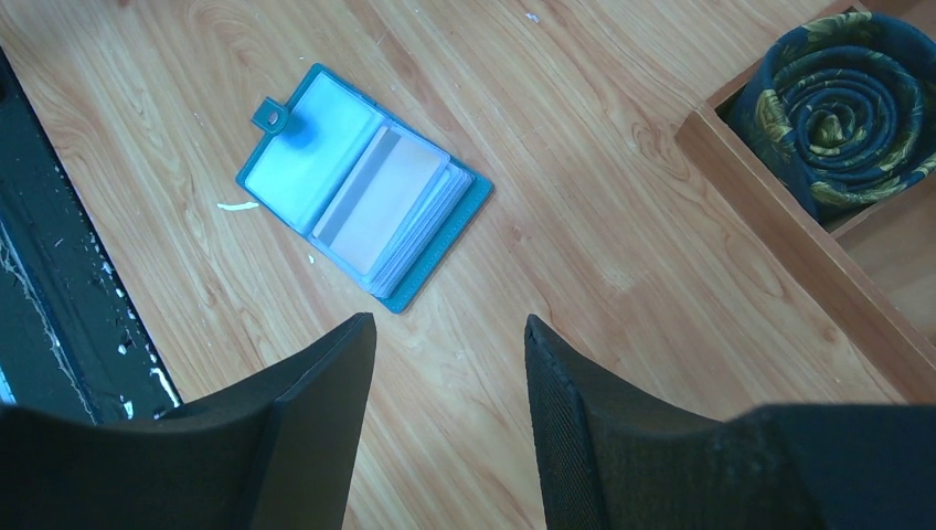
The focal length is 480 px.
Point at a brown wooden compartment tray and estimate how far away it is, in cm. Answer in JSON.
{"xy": [830, 267], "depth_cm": 22.8}
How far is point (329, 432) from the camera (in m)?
0.100
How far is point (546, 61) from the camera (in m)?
0.306
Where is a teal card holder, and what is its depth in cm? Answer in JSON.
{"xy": [287, 124], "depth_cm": 32.7}
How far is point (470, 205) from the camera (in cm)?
30.0
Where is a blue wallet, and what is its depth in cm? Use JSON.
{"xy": [355, 181], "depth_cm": 30.9}
